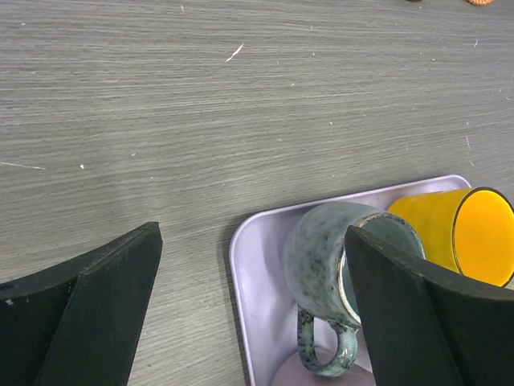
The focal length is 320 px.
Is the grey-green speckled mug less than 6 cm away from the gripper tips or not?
No.
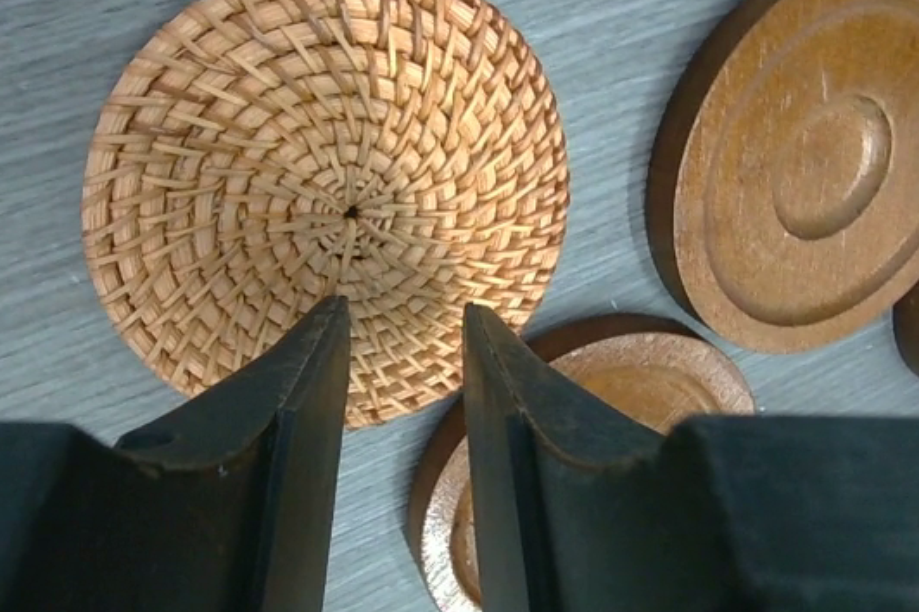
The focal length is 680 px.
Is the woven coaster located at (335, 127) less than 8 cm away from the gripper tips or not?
Yes.
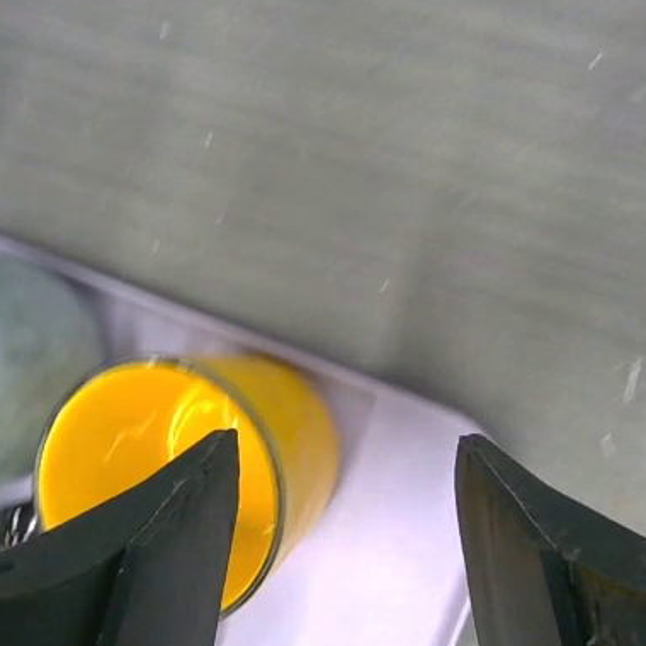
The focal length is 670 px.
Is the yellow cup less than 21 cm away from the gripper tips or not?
Yes.
